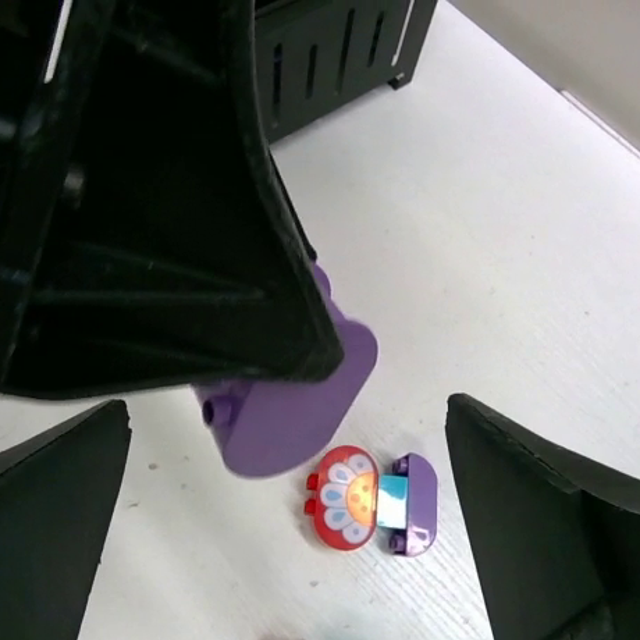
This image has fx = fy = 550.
the black container located at column 326, row 52 ahead of fingertips along the approach axis ... 328 mm
required lateral move for the black container located at column 326, row 52 ... right
